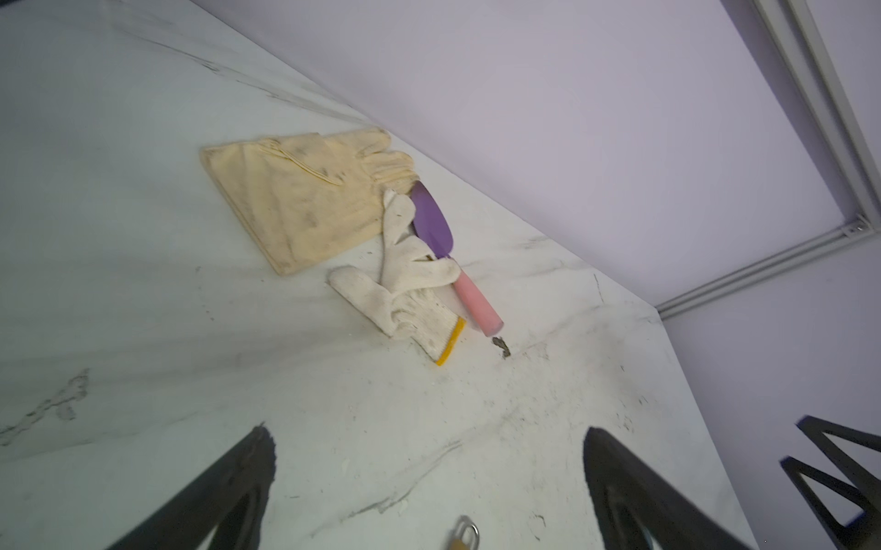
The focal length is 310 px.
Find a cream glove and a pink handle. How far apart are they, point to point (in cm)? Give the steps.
Cream glove: pixel (304, 186), depth ≈ 32.7 cm
Pink handle: pixel (487, 319), depth ≈ 35.3 cm
Gap across the image ≈ 24.0 cm
Depth gap = 35.3 − 32.7 = 2.6 cm
Total distance = √(gap across the image² + depth gap²) = √(24.0² + 2.6²) = 24.1 cm
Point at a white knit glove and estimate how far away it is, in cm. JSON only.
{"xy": [402, 304], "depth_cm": 32.0}
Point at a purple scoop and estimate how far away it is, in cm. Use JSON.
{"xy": [429, 222], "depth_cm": 41.7}
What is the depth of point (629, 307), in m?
0.70
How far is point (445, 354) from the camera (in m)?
0.32
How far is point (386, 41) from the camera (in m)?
0.42
